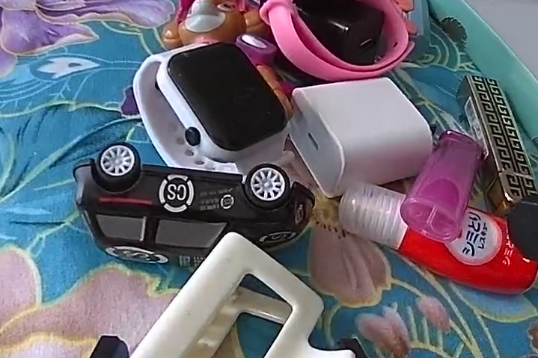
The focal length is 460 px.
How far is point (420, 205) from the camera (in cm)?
12.7
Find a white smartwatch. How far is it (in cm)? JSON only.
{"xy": [216, 110], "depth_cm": 13.1}
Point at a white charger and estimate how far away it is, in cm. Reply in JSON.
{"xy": [358, 137], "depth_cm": 15.3}
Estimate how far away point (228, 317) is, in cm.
12.6
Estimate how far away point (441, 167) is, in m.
0.148
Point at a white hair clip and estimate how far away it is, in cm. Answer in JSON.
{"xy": [227, 350], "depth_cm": 13.5}
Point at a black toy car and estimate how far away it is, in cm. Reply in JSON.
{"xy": [190, 215], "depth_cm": 12.7}
